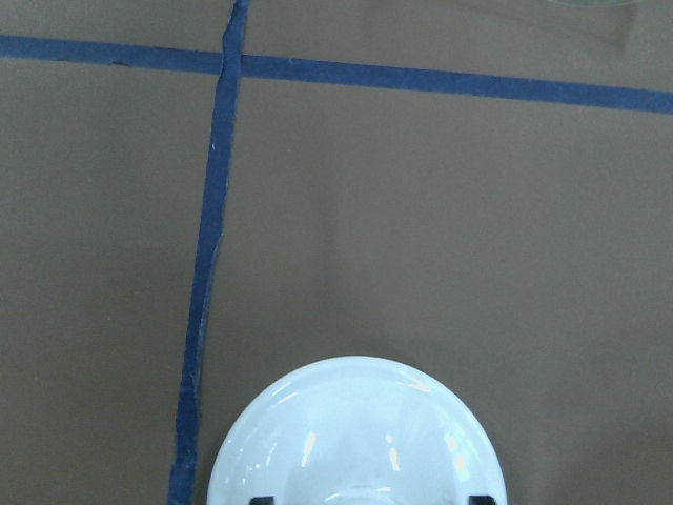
**Question:** The spot at (x=358, y=438) is how far from the camera? Reply in plain English.
**Answer:** Approximately 18.6 centimetres.

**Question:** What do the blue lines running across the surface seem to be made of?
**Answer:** They seem to be made of strips of adhesive tape.

**Question:** what's the real distance the spot at (x=571, y=44) to the spot at (x=118, y=461)
Reply in plain English.
**Answer:** About 25.7 centimetres apart.

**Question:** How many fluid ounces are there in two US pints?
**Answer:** 32 US fluid ounces

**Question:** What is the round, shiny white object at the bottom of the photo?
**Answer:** It looks like a white plate or shallow bowl.

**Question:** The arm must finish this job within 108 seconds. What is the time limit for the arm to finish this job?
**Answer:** The time limit is 108 seconds.

**Question:** How far off is the spot at (x=450, y=271) from the spot at (x=358, y=438)? Reply in plain English.
**Answer:** roughly 7.5 centimetres

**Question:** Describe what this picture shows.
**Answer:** A glossy white round dish sits on a flat grey-brown surface marked with crossing blue tape lines, with the edge of another object just visible at the top right.

